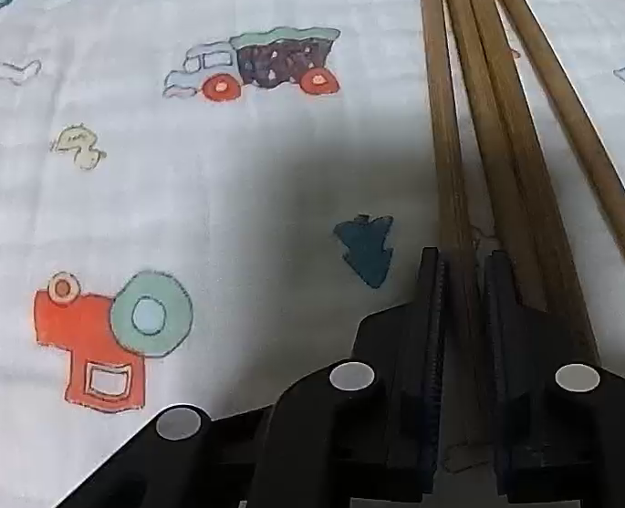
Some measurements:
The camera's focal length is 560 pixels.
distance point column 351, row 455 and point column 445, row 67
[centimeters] ~11.9 centimeters
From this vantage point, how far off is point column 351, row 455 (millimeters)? Depth: 76 millimeters.
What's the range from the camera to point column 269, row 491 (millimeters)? Somewhere near 67 millimeters.
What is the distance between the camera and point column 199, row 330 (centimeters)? Approximately 13.0 centimeters.
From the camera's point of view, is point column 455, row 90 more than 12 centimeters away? yes
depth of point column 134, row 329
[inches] 5.2 inches from the camera.
